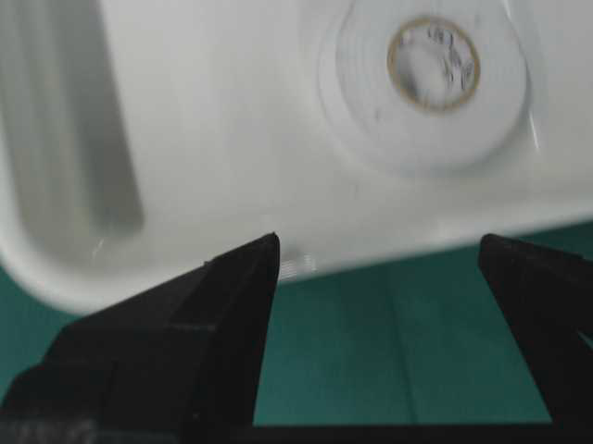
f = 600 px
- pixel (494, 328) camera depth (inches): 9.4
- pixel (260, 32) camera depth (inches): 8.8
- pixel (543, 258) camera depth (inches): 5.0
- pixel (572, 265) camera depth (inches): 4.8
- pixel (122, 136) camera depth (inches): 8.2
- pixel (305, 236) camera depth (inches): 8.7
- pixel (127, 324) z-depth (inches): 3.5
- real distance pixel (494, 328) to pixel (260, 32) (inches): 5.8
